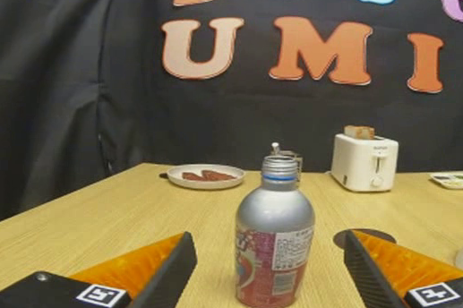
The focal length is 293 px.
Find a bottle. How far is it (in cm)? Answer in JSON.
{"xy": [274, 234], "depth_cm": 21.8}
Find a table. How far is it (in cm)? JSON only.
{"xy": [112, 218], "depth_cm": 45.8}
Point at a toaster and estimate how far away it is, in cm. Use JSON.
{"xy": [365, 161], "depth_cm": 63.2}
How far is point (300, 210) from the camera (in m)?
0.226
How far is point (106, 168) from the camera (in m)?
0.940
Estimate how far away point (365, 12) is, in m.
0.824
